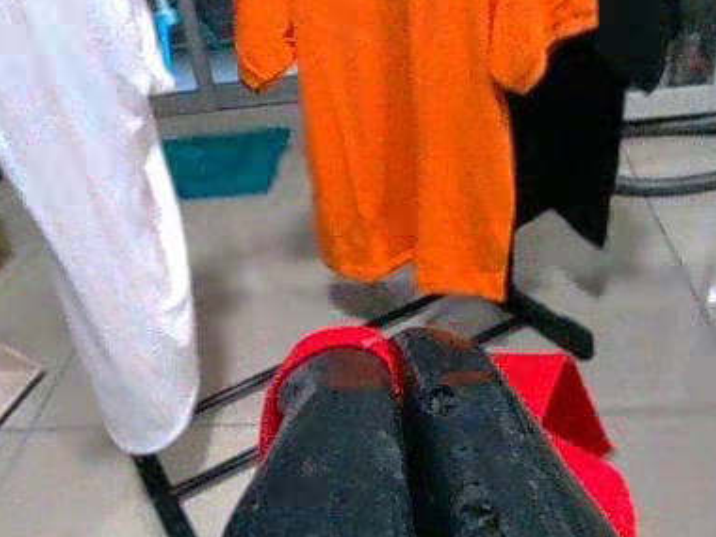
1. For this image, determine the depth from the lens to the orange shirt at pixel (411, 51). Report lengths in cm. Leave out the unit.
91.8
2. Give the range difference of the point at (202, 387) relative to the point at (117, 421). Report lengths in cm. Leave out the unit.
29.1
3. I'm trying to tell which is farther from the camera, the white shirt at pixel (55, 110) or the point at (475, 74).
point at (475, 74)
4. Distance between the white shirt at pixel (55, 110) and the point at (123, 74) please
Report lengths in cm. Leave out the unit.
13.4
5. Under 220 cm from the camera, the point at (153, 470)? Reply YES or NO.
YES.
